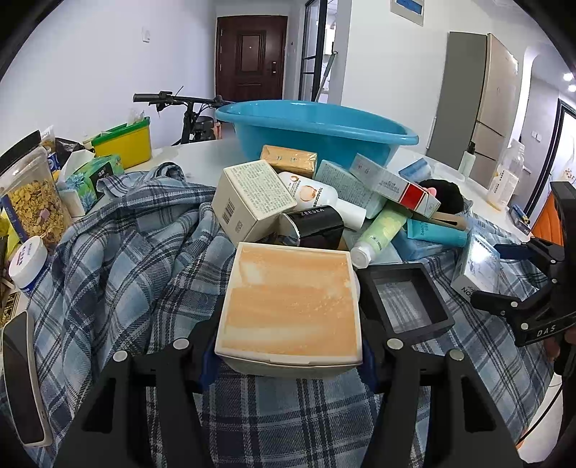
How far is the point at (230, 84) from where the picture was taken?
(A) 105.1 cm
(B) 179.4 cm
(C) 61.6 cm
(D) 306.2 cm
D
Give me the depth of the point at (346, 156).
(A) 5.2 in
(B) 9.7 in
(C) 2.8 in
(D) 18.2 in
B
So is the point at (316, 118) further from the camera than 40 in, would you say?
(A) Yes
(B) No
B
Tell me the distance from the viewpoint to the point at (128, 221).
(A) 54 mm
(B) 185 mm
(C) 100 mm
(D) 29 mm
B
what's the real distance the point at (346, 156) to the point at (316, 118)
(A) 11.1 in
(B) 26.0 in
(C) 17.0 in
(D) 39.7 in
A
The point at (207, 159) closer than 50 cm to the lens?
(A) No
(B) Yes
B
